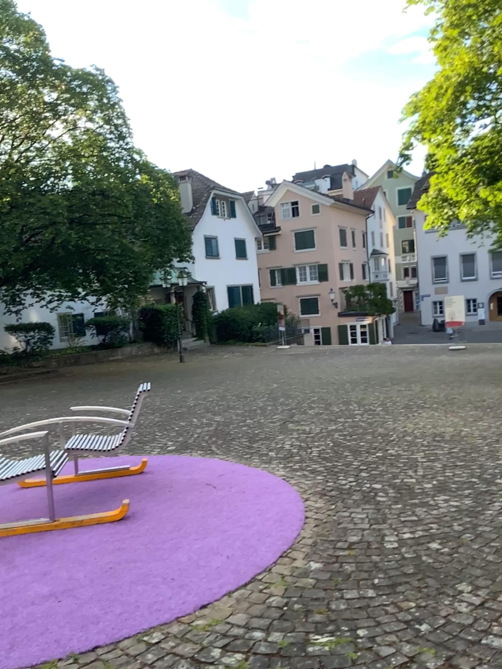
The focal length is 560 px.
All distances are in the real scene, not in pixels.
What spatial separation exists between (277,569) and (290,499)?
1199 millimetres

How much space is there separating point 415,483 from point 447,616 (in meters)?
2.04

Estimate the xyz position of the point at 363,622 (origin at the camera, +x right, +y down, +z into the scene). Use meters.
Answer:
(0.50, 1.30, 2.45)

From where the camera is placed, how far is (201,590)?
2840 millimetres

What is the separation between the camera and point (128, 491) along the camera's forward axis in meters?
4.67

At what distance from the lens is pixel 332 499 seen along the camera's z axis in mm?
4250

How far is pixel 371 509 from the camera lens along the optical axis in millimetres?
3934

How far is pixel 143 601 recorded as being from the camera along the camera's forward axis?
2.77 metres

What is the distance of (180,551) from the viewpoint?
3.39 metres

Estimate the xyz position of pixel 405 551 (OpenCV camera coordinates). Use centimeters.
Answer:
(88, 128, 316)

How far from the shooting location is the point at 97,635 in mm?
2459

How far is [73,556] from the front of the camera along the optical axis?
3387 mm

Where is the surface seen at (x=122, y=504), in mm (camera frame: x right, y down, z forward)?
(-982, 1372, 4297)

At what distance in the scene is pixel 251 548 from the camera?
132 inches
